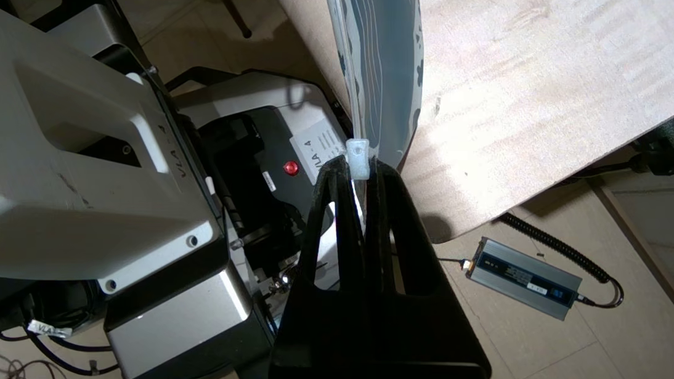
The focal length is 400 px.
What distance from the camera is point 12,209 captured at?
176 mm

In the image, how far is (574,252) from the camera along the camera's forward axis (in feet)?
2.99

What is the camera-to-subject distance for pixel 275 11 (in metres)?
1.07

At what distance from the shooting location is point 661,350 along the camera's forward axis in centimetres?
87.3

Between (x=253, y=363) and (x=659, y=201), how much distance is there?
30.38 inches

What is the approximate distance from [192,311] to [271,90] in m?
0.52

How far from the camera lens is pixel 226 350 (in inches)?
14.35

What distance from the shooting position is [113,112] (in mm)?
331

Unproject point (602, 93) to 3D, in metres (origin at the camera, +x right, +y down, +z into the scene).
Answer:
(0.139, -0.050, 0.211)

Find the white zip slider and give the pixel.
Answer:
[358, 158]

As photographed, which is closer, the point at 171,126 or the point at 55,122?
the point at 55,122

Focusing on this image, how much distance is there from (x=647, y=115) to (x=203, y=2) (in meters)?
1.16

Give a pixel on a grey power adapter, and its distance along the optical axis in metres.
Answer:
(522, 278), 0.894 metres

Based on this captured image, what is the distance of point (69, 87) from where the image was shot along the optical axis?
274 millimetres

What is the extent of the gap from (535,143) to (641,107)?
0.05 m

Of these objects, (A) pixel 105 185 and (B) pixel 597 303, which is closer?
(A) pixel 105 185

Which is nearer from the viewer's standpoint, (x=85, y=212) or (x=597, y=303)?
(x=85, y=212)

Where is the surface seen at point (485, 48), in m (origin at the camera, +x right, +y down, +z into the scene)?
(0.083, -0.079, 0.223)

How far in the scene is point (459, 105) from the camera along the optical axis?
0.22 metres
